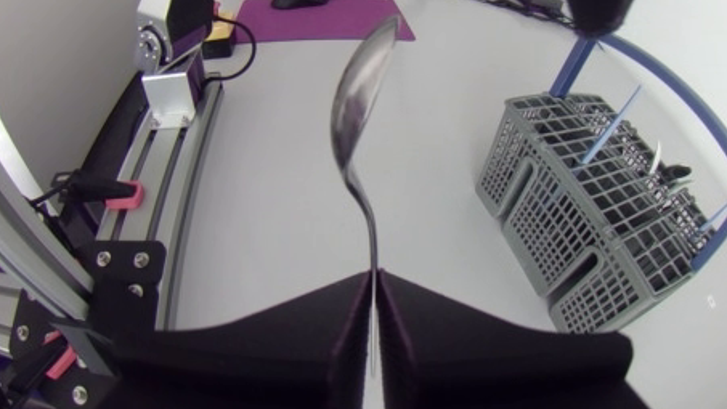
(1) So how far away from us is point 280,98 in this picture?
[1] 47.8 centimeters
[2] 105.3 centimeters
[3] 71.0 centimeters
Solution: [1] 47.8 centimeters
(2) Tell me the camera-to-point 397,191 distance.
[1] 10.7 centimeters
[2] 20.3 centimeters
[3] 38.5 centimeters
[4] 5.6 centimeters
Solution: [3] 38.5 centimeters
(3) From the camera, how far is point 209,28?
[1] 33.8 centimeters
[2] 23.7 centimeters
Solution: [1] 33.8 centimeters
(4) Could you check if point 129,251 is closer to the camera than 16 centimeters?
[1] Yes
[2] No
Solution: [2] No
